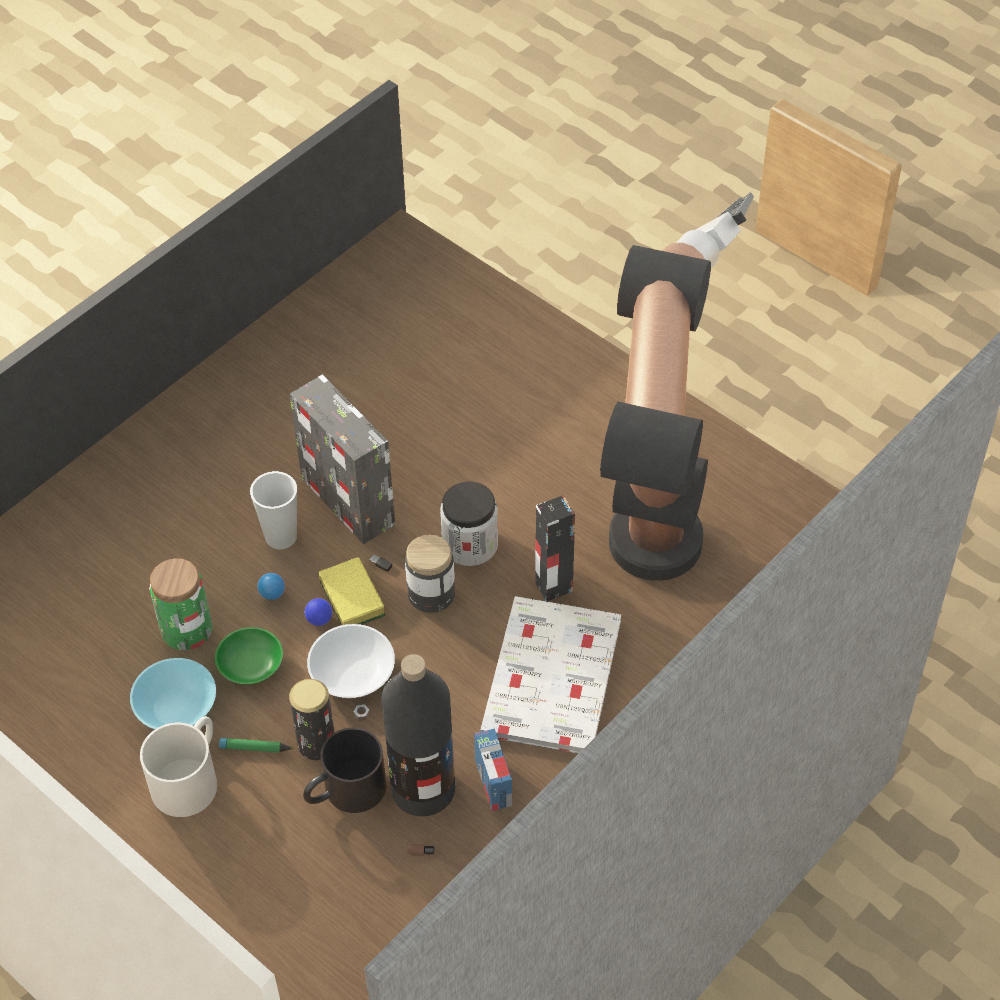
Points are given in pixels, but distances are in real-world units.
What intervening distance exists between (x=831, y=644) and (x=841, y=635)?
24mm

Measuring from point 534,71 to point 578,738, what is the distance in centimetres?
228.1

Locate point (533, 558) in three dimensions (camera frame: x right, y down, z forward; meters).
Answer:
(0.050, 0.087, 2.996)

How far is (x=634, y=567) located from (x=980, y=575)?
107.4 cm

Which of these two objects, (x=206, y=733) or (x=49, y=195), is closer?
(x=206, y=733)

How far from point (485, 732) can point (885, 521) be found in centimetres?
60.7

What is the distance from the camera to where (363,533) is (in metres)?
2.994

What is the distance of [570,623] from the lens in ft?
9.528

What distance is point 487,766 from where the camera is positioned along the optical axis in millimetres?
2697

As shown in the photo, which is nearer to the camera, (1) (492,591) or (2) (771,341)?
(1) (492,591)

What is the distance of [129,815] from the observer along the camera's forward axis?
274.0 cm

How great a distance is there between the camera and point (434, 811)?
2.730 metres

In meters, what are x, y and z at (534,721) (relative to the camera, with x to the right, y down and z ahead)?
(0.048, 0.309, 2.805)

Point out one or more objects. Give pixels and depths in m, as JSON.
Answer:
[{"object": "mug", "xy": [350, 771], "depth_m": 2.773}]

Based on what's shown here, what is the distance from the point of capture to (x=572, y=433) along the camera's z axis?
10.309 feet

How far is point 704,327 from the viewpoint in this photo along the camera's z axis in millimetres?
4155

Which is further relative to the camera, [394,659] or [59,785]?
[394,659]

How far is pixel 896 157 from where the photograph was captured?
4.459 metres
